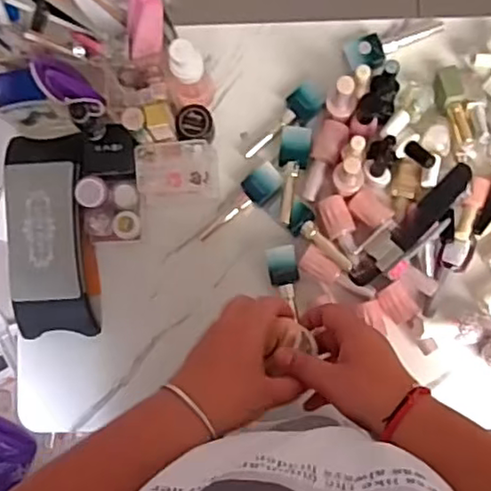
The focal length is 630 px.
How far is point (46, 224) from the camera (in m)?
0.632
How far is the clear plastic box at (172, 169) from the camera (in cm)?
67.0
